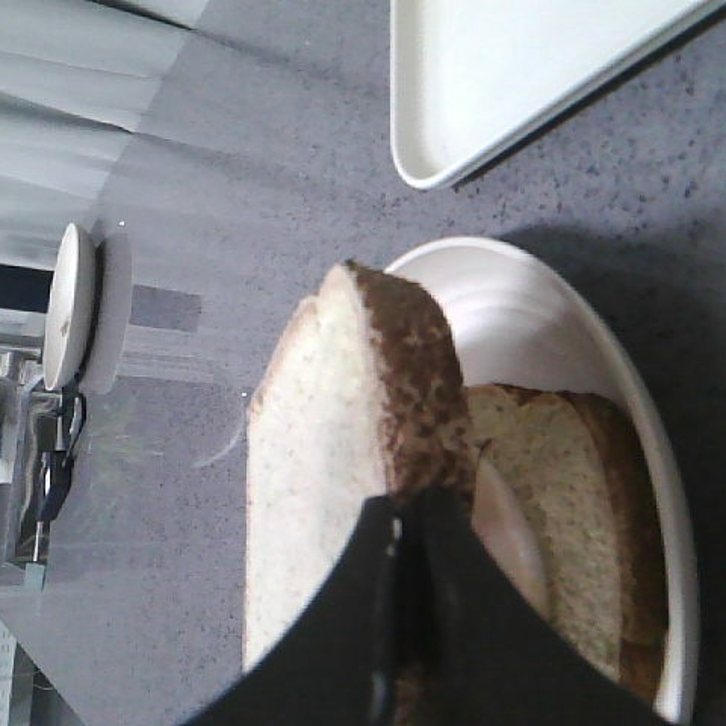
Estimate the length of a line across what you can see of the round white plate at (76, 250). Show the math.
True span ≈ 20.2 cm
Edge pixels: (59, 387), (81, 227)
Span in the image = √((81 − 59)² + (387 − 227)²) = 162 px
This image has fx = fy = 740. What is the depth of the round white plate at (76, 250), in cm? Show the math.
Distance from the camera = focal length × true span ÷ span in the image = 740 × 20.2 ÷ 162 = 92.3 cm
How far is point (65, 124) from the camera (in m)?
0.850
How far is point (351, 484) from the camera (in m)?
0.138
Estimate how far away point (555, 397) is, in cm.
18.7
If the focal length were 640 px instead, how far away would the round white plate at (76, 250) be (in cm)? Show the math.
Distance from the camera = focal length × true span ÷ span in the image = 640 × 20.2 ÷ 162 = 79.8 cm
